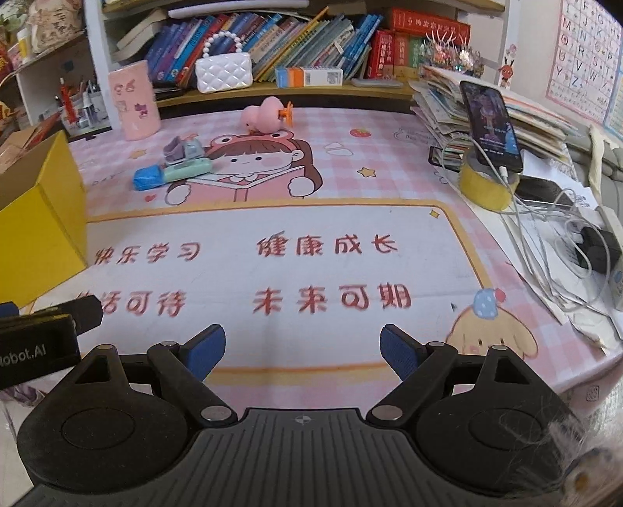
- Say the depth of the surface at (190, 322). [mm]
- About 229 millimetres.
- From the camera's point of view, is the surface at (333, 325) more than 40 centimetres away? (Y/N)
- N
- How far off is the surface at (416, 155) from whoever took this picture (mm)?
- It's 424 millimetres away.
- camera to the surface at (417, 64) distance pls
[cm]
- Close to 59.6 centimetres.
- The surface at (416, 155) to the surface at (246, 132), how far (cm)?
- My estimate is 29.7 centimetres.
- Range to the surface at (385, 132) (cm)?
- Its depth is about 48.6 centimetres.
